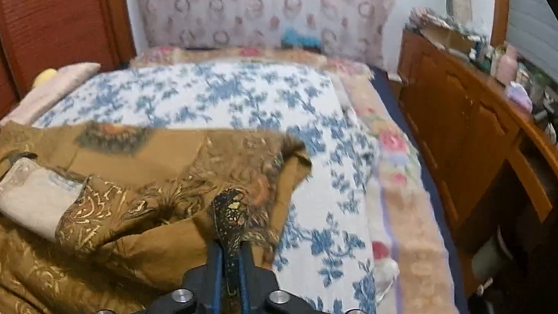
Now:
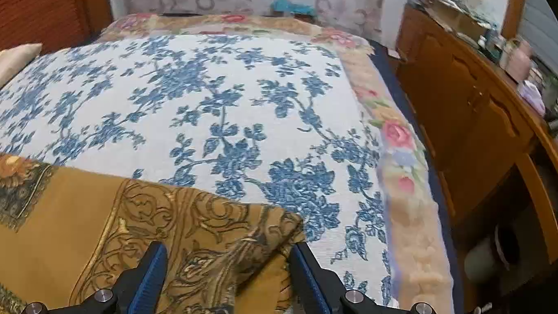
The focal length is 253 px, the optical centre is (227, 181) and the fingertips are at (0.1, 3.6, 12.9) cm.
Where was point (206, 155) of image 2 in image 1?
[250, 124]
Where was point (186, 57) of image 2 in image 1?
[227, 77]
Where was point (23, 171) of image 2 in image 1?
[131, 129]
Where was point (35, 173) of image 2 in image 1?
[141, 130]
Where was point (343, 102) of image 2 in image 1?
[329, 99]
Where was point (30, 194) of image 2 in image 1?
[140, 140]
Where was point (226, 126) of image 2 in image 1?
[260, 112]
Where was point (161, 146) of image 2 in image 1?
[223, 121]
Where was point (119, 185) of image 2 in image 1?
[207, 131]
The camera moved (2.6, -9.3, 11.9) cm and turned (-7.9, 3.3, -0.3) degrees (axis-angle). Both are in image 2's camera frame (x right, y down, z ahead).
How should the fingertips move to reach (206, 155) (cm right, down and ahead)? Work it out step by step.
Same point in image 1: (250, 124)
Lens distortion: small
Without the rotation = (250, 124) rotated by (7.9, -3.3, 0.3) degrees = (236, 86)
Parallax in y = 86 - 155 = -69 px
Pixels from centre = 86 - 181 = -95 px
Depth = (focal length * move down - pixels from centre * move ahead) / parallax = (253 * (-9.3) - (-95) * 11.9) / (-69) = (-2352.9 - (-1130.5)) / (-69) = -1222.4 / (-69) = 17.7 cm
Right of the camera = (x - centre x) * depth / focal length = (206 - 227) * 17.7 / 253 = -1.5 cm
Down from the camera = (y - centre y) * depth / focal length = (155 - 181) * 17.7 / 253 = -1.8 cm
Offset = (right, down, depth) - fingertips = (-1.5, -1.8, 17.7) - (0.1, 3.6, 12.9) = (-1.6, -5.4, 4.8) cm
Would the fingertips close on that exact spot? no
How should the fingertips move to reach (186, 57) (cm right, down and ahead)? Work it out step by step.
Same point in image 1: (227, 77)
Lens distortion: too large to triangulate
Depth ≈ 27.2 cm
Right of the camera ≈ -4.9 cm
Down from the camera ≈ -14.8 cm
Offset = (right, down, depth) - fingertips = (-4.9, -14.8, 27.2) - (0.1, 3.6, 12.9) = (-5.0, -18.4, 14.3) cm
Would the fingertips close on that exact spot? no
